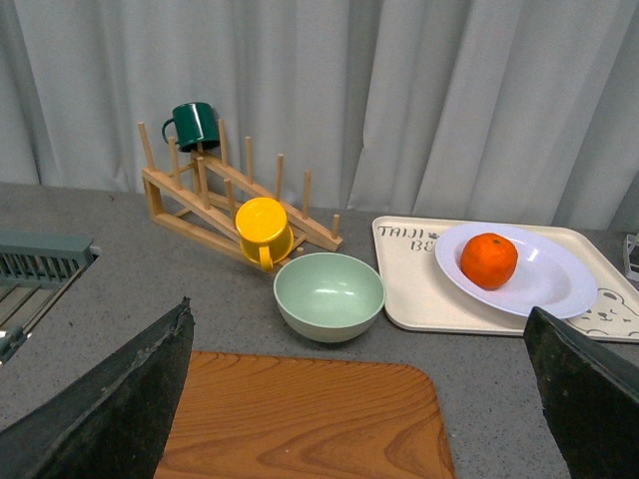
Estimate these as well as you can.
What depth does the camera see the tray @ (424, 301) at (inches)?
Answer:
Approximately 21.8 in.
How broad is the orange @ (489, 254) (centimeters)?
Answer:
It measures about 7.3 cm.
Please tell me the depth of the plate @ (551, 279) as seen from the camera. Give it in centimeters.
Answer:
I'd estimate 60.9 cm.
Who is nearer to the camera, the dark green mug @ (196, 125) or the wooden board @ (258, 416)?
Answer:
Looks like the wooden board.
